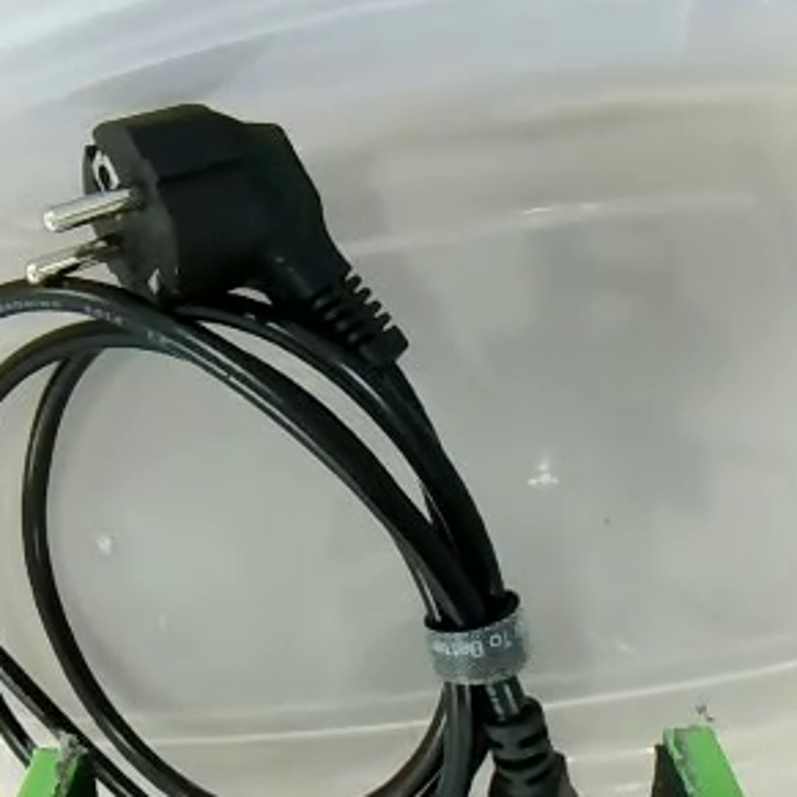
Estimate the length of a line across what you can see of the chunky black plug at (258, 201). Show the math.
Physical size ≈ 3.3 cm
Edge pixels: (234, 288), (279, 130)
Size in pixels = √((279 - 234)² + (288 - 130)²) = 164 px
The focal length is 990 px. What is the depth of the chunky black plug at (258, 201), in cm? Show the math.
Distance from the camera = focal length × physical size / size in pixels = 990 × 3.3 / 164 = 19.9 cm
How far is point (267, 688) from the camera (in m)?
0.265
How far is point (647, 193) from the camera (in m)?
0.211
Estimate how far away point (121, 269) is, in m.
0.195
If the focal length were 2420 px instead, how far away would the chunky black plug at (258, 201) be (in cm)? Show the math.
Distance from the camera = focal length × physical size / size in pixels = 2420 × 3.3 / 164 = 48.7 cm
